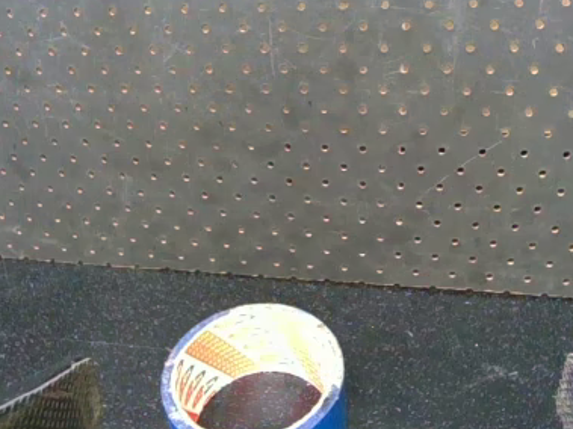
How much should the end effector move right or left, up or down, and forward or back to get to the tape roll at 254,390 (m)?
=> left: 0.046, down: 0.153, forward: 0.129
